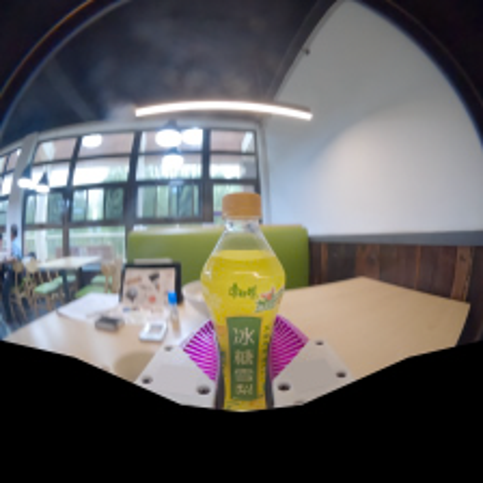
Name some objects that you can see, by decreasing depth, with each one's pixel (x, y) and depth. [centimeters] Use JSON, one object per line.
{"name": "green bench seat", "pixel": [190, 246], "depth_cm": 123.8}
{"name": "linear ceiling light", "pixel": [182, 106], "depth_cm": 92.6}
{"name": "black framed picture board", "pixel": [149, 285], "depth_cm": 63.0}
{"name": "white bowl", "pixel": [192, 292], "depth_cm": 49.9}
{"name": "small dark box", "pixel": [111, 324], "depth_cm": 36.9}

